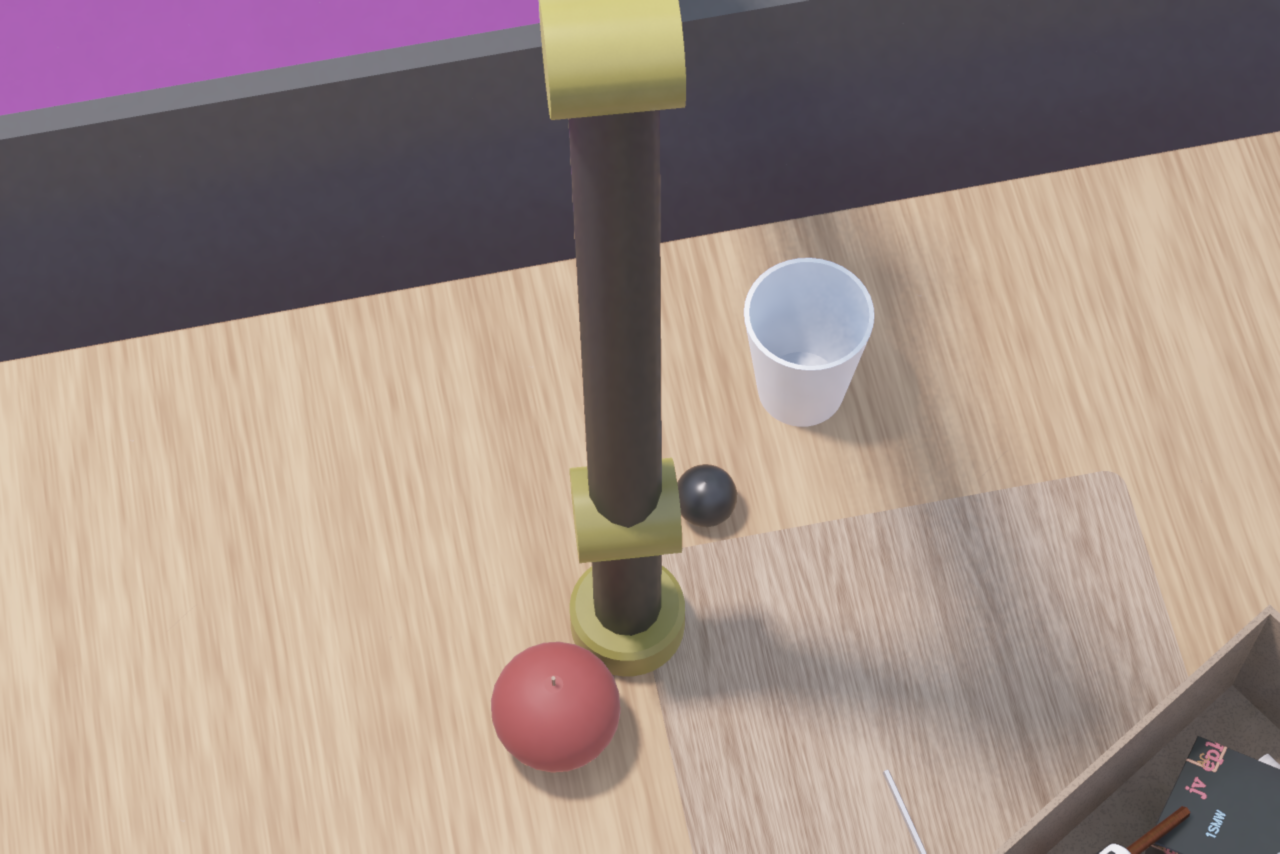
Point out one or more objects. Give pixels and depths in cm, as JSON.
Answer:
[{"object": "ball", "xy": [706, 495], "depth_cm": 172.0}]

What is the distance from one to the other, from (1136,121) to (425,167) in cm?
57.5

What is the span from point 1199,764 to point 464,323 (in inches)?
23.46

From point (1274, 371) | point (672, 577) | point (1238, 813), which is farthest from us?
point (1274, 371)

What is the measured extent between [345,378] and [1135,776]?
0.60 m

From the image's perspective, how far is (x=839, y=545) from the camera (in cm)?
174.8

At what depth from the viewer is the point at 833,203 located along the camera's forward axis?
2.06 metres

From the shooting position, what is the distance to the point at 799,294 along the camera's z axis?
5.773ft

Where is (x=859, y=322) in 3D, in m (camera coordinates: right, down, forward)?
(0.148, -0.070, 1.739)

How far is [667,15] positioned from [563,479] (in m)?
0.64

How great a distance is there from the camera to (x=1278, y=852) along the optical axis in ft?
5.11

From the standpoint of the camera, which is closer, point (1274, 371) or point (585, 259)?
point (585, 259)

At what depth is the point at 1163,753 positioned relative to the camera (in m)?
1.67

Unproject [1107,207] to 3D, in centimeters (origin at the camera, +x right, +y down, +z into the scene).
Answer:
(34.0, -15.9, 187.4)

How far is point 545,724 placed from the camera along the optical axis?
5.294ft

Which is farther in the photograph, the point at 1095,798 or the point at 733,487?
the point at 733,487

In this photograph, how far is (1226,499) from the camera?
1763mm

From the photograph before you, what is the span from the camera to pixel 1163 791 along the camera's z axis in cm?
166.2
